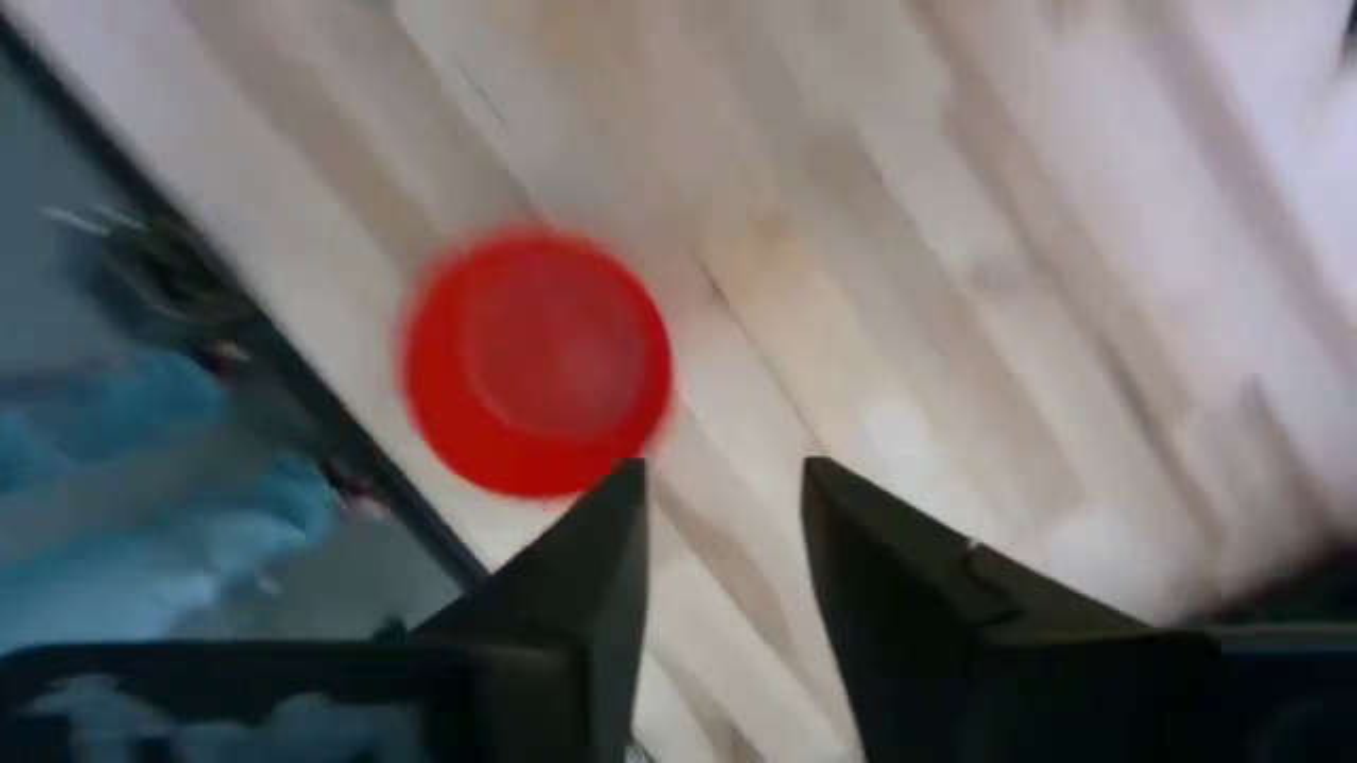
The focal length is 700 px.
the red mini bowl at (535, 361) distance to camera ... 332 mm.
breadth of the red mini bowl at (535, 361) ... 118 mm.
